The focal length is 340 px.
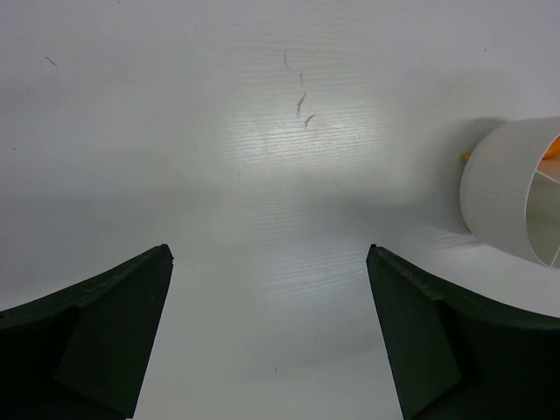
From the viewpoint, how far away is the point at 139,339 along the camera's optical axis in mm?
118

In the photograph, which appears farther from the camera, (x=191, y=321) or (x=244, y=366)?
(x=244, y=366)

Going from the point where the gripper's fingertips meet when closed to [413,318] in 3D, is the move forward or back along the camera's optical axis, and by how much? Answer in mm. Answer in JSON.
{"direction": "back", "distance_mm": 51}

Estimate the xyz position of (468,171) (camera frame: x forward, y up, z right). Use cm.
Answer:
(35.8, 4.1, 19.5)

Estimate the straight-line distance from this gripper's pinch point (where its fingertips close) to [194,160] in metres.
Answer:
0.17

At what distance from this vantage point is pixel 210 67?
282mm

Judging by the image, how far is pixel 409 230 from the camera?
0.38 metres

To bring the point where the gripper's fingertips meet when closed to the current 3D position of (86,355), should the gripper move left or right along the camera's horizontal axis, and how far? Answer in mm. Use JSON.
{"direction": "left", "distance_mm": 43}

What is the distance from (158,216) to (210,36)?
15.5 centimetres

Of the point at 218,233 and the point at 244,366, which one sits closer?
the point at 218,233

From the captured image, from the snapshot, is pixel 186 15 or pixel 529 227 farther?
pixel 529 227

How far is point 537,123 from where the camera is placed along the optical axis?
32.3 cm

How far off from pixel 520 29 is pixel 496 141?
0.14 meters

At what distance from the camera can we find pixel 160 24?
0.26m

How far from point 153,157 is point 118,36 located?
0.305ft

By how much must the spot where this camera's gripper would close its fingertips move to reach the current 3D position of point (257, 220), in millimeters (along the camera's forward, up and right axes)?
(173, 9, -17)

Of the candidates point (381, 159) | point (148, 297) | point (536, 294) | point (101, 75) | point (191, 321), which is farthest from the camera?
point (536, 294)

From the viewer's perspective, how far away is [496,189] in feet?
1.06

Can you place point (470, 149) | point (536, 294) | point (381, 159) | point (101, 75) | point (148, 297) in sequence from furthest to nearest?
point (536, 294) → point (470, 149) → point (381, 159) → point (101, 75) → point (148, 297)

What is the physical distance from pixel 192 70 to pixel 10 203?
0.570 ft

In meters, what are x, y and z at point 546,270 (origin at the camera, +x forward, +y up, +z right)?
(0.468, -0.083, 0.363)

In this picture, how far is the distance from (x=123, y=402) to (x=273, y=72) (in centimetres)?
26.7

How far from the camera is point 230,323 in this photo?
336 millimetres

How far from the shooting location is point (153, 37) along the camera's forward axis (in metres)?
0.26

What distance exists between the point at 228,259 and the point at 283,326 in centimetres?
9.7

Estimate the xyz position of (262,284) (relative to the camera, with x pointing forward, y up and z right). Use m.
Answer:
(0.338, -0.073, -0.021)

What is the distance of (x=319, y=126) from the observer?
322mm
